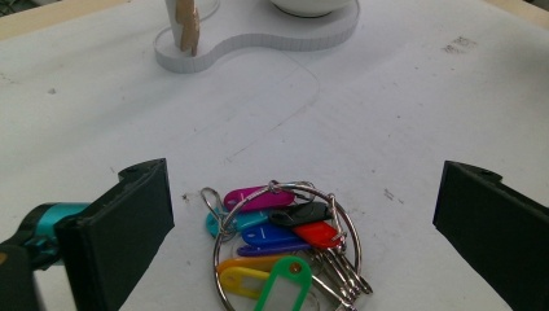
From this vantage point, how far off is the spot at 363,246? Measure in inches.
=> 7.3
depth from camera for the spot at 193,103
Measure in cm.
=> 24.1
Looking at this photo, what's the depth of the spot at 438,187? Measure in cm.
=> 21.6
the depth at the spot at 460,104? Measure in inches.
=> 10.7
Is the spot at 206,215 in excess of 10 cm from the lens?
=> yes
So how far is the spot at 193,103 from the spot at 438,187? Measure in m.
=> 0.210
